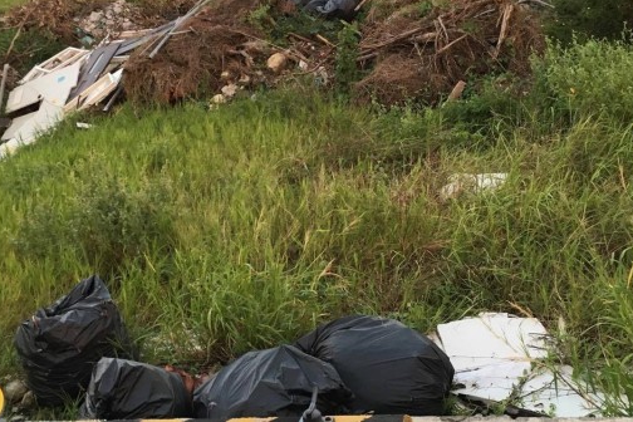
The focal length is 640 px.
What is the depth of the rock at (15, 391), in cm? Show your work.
Edges: (5, 396), (27, 386)
True size ≈ 10.7 cm
Size in pixels = √((27 − 5)² + (396 − 386)²) = 24 px
Distance from the camera = focal length × true size ÷ size in pixels = 640 × 10.7 ÷ 24 = 285.3 cm
